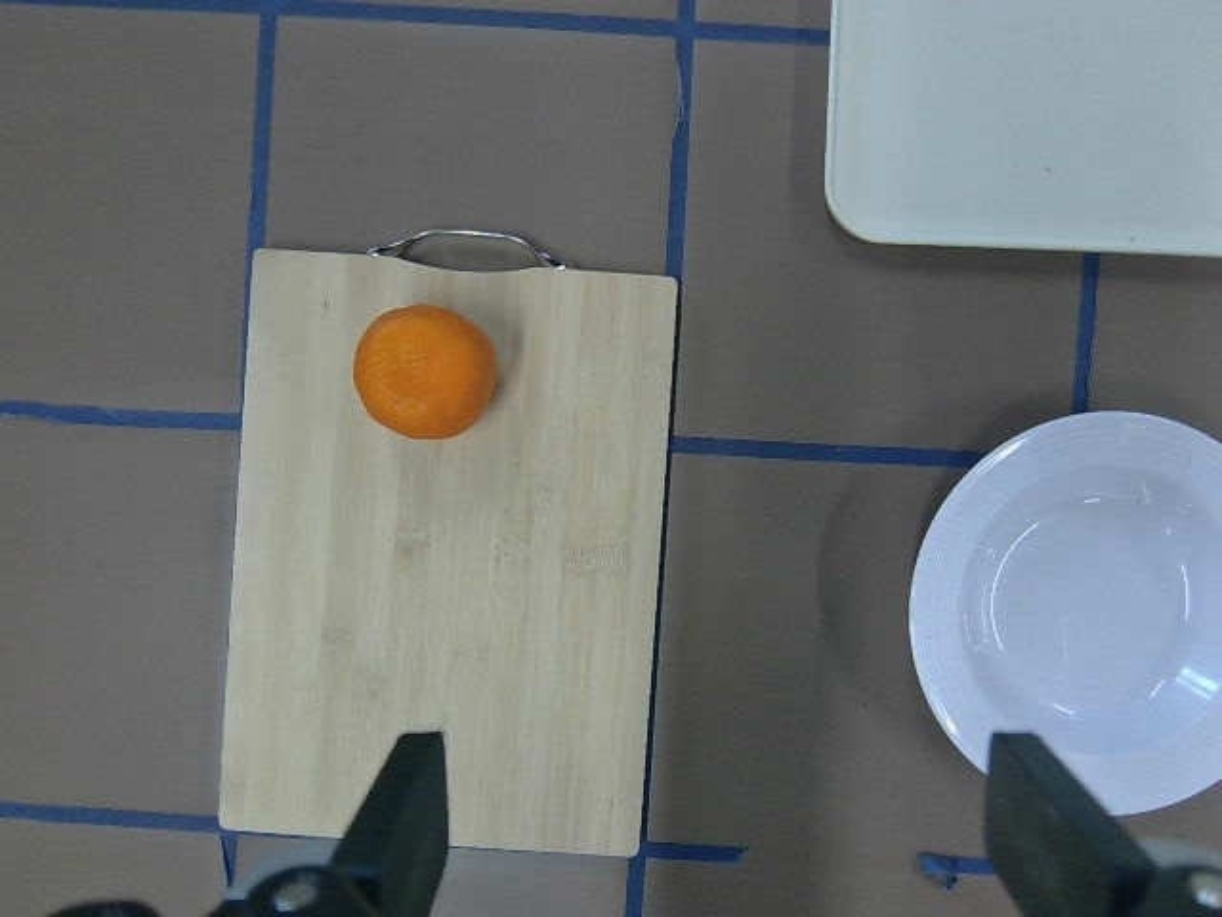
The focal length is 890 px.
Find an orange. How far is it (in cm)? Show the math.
Position in the image: (426, 362)
Edge pixels: (362, 340), (488, 403)
Size in pixels = √((488 - 362)² + (403 - 340)²) = 141 px
Real size ≈ 7.1 cm
Depth = focal length · real size / size in pixels = 890 · 7.1 / 141 = 44.8 cm
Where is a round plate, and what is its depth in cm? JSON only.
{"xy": [1066, 610], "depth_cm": 51.6}
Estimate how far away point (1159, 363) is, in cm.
51.9
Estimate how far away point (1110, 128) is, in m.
0.512
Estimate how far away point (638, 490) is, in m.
0.511
